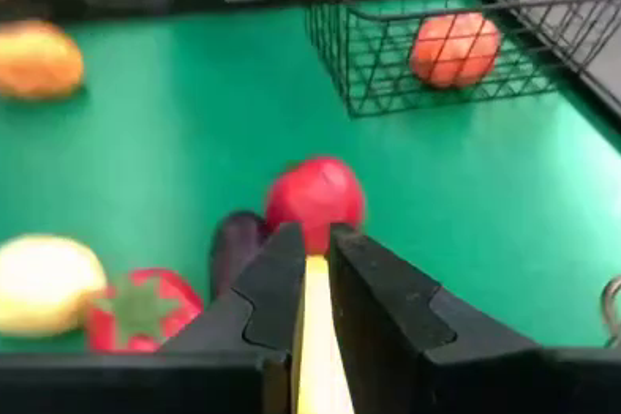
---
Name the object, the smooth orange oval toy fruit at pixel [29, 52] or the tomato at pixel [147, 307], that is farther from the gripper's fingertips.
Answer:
smooth orange oval toy fruit
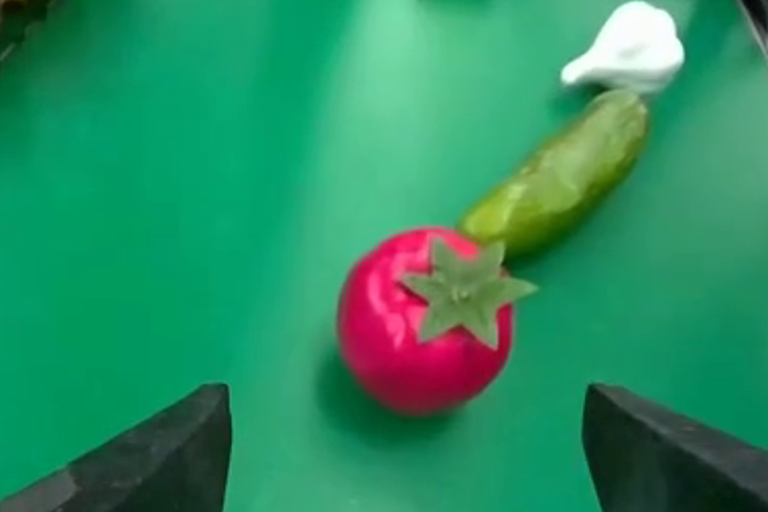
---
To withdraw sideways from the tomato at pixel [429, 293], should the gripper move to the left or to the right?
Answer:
left
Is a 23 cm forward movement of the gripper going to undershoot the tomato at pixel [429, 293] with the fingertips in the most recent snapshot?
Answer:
no
